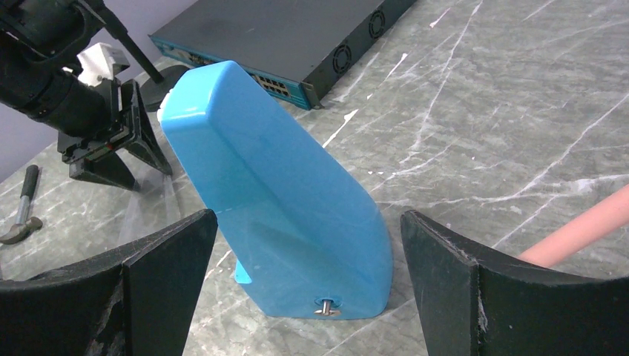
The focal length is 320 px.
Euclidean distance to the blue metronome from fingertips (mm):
20
